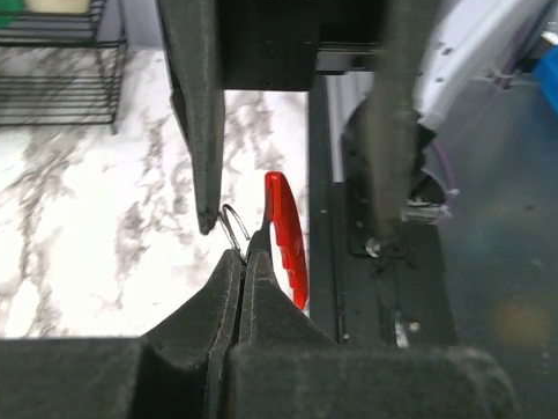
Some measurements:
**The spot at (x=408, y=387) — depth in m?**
Maybe 0.032 m.

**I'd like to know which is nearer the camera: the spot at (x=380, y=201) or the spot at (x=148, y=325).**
The spot at (x=380, y=201), it seems.

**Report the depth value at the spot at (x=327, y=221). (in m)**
Depth: 0.559 m.

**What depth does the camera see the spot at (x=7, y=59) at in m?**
It's roughly 0.653 m from the lens.

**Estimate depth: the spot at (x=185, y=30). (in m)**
It's roughly 0.132 m from the lens.

